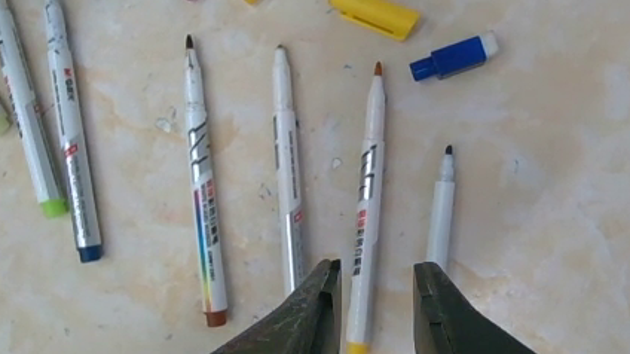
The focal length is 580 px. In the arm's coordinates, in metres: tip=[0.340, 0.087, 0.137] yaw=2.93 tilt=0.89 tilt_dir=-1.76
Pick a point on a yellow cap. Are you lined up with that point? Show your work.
Yellow cap: pixel (391, 20)
Going straight down, the gripper lands at: (387, 240)
Error right in the picture ~ 0.000 m
Error up in the picture ~ 0.099 m
Picture right, in the arm's axes = (cos(yaw), sin(yaw)) = (cos(2.93), sin(2.93)) = (-0.978, 0.210)
Picture up, in the arm's axes = (-sin(yaw), cos(yaw)) = (-0.210, -0.978)
Move = error right * picture right + error up * picture up = 0.000 * (-0.978, 0.210) + 0.099 * (-0.210, -0.978) = (-0.021, -0.097) m
Goal = tip + move = (0.340, 0.087) + (-0.021, -0.097) = (0.319, -0.010) m
Distance to move = sqrt((-0.021)**2 + (-0.097)**2) = 0.099 m
Lined up (within 0.02 m)? 0.099 >= 0.02, so no
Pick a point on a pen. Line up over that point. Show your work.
Pen: pixel (372, 149)
Going straight down, the gripper lands at: (387, 240)
Error right in the picture ~ -0.008 m
Error up in the picture ~ 0.041 m
Picture right, in the arm's axes = (cos(yaw), sin(yaw)) = (cos(2.93), sin(2.93)) = (-0.978, 0.210)
Picture up, in the arm's axes = (-sin(yaw), cos(yaw)) = (-0.210, -0.978)
Move = error right * picture right + error up * picture up = -0.008 * (-0.978, 0.210) + 0.041 * (-0.210, -0.978) = (-0.001, -0.042) m
Goal = tip + move = (0.340, 0.087) + (-0.001, -0.042) = (0.339, 0.045) m
Distance to move = sqrt((-0.001)**2 + (-0.042)**2) = 0.042 m
Lined up already (within 0.02 m)? 0.042 >= 0.02, so no
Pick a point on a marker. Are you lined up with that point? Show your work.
Marker: pixel (78, 186)
Going straight down, the gripper lands at: (387, 240)
Error right in the picture ~ -0.145 m
Error up in the picture ~ 0.023 m
Picture right, in the arm's axes = (cos(yaw), sin(yaw)) = (cos(2.93), sin(2.93)) = (-0.978, 0.210)
Picture up, in the arm's axes = (-sin(yaw), cos(yaw)) = (-0.210, -0.978)
Move = error right * picture right + error up * picture up = -0.145 * (-0.978, 0.210) + 0.023 * (-0.210, -0.978) = (0.137, -0.053) m
Goal = tip + move = (0.340, 0.087) + (0.137, -0.053) = (0.477, 0.034) m
Distance to move = sqrt(0.137**2 + (-0.053)**2) = 0.147 m
Lined up (within 0.02 m)? 0.147 >= 0.02, so no
